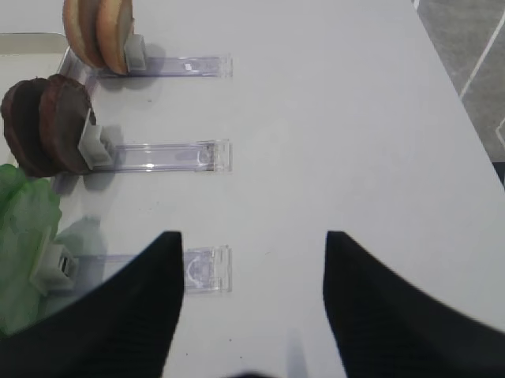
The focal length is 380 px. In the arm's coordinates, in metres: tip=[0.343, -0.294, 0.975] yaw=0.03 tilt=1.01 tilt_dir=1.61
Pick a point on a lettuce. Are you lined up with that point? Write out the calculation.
Lettuce: at (24, 235)
Where the gripper would land if it went straight down: (254, 370)
Offset right in the picture ≈ -0.143 m
Offset up in the picture ≈ 0.062 m
Picture right, in the arm's axes = (cos(yaw), sin(yaw)) = (cos(0.03), sin(0.03)) = (1.000, 0.030)
Picture up, in the arm's axes = (-sin(yaw), cos(yaw)) = (-0.030, 1.000)
Move = offset right × picture right + offset up × picture up = -0.143 × (1.000, 0.030) + 0.062 × (-0.030, 1.000) = (-0.145, 0.058) m
Target = tip + move = (0.343, -0.294) + (-0.145, 0.058) = (0.198, -0.236) m
Length of the move = √((-0.145)² + 0.058²) = 0.156 m
Lined up (within 0.02 m)? 0.156 ≥ 0.02, so no
